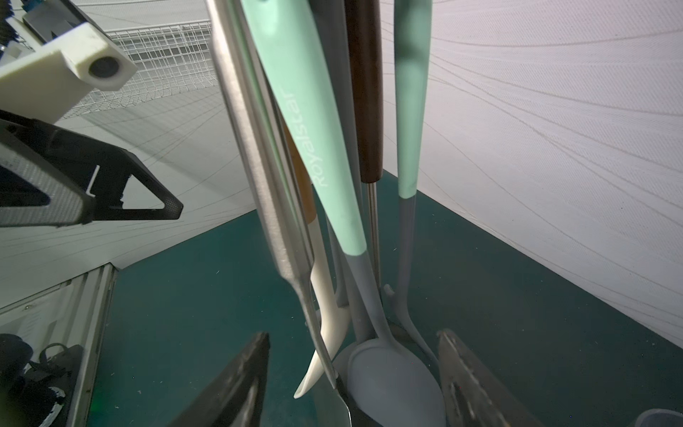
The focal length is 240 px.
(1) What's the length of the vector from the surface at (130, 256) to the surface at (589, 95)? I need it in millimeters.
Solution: 925 mm
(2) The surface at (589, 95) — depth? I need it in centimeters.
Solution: 32.4 cm
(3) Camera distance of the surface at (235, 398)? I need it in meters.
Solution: 0.069 m
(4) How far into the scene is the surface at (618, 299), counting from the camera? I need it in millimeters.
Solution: 381 mm
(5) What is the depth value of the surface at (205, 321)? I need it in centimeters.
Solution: 43.3 cm
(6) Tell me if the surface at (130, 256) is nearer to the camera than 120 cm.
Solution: yep
